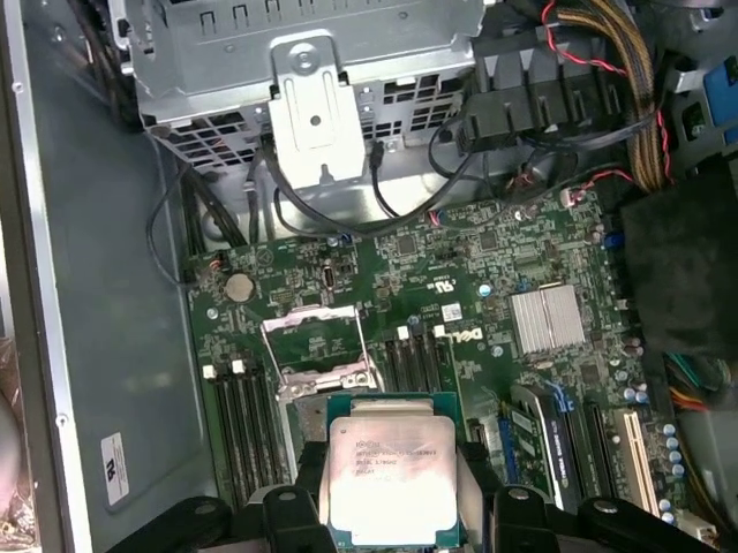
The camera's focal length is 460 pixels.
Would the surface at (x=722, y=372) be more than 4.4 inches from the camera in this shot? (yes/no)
Yes.
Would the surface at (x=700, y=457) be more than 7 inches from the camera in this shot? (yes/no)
Yes.
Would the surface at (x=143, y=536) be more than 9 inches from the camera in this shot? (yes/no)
No.
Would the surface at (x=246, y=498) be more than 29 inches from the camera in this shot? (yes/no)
No.
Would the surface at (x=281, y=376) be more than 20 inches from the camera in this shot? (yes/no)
No.
